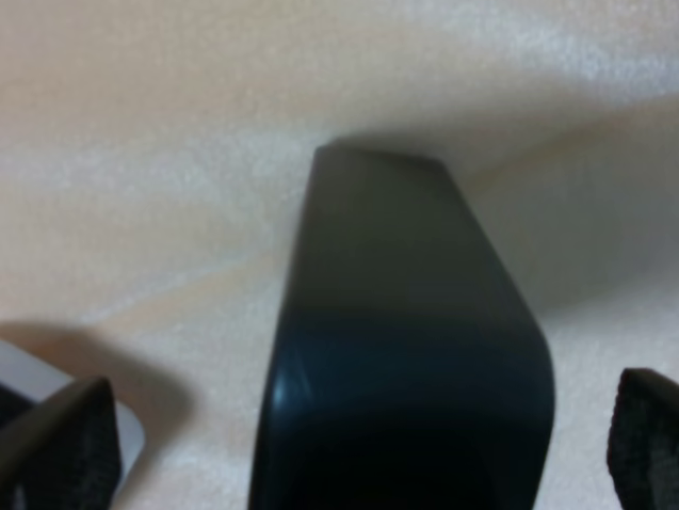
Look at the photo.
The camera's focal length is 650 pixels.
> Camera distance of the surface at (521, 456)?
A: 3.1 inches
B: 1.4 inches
A
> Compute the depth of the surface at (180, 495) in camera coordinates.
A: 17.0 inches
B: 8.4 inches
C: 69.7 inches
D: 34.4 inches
B
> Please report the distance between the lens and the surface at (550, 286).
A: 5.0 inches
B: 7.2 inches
B
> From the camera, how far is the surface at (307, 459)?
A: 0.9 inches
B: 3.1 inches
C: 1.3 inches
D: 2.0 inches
B
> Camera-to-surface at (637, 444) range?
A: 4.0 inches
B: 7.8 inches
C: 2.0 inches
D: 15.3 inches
A
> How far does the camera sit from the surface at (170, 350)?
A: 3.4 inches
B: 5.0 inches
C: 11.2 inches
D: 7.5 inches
D
